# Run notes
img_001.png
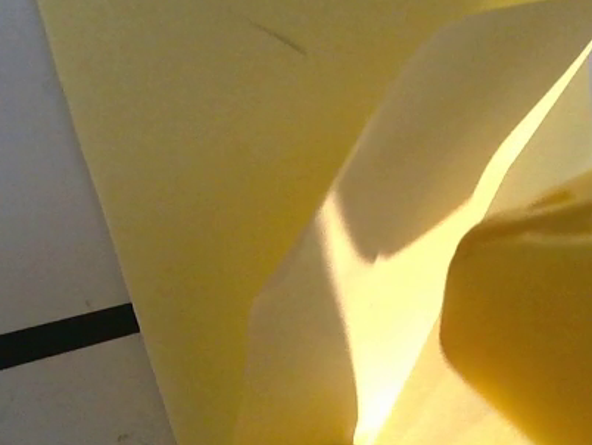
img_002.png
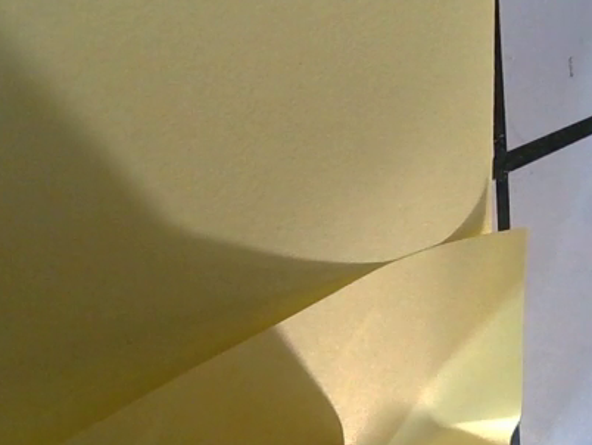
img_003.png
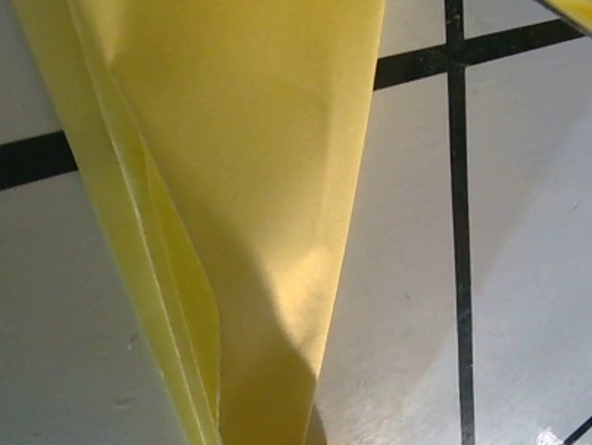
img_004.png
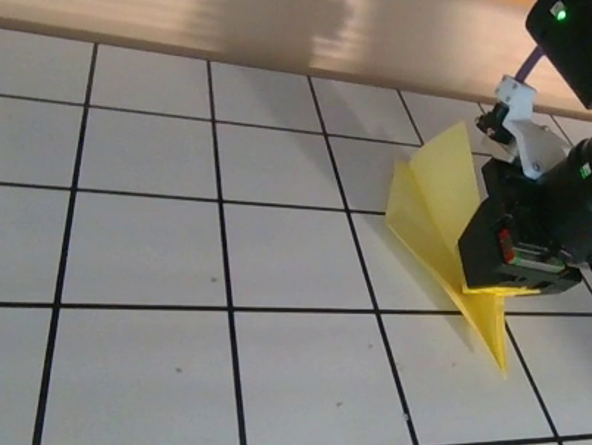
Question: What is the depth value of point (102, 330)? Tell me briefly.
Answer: It's about 0.335 m away.

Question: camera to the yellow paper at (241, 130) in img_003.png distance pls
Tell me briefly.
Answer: Roughly 0.066 m.

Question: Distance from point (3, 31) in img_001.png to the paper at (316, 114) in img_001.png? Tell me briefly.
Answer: approx 0.039 m

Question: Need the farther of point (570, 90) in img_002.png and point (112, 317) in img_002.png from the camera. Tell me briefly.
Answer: Point (570, 90) in img_002.png sits farther back.

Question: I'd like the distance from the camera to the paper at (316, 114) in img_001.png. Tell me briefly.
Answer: I'd say 0.085 m.

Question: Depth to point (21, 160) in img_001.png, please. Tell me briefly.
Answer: It's 0.067 m away.

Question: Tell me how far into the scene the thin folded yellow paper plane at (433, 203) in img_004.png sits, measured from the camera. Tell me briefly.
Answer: About 0.465 m from the camera.

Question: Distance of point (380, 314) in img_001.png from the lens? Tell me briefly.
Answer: Estimated at 0.092 m.

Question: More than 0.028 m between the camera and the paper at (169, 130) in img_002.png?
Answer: yes

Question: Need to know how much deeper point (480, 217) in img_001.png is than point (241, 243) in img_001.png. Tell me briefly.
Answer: Looks like 0.022 m.

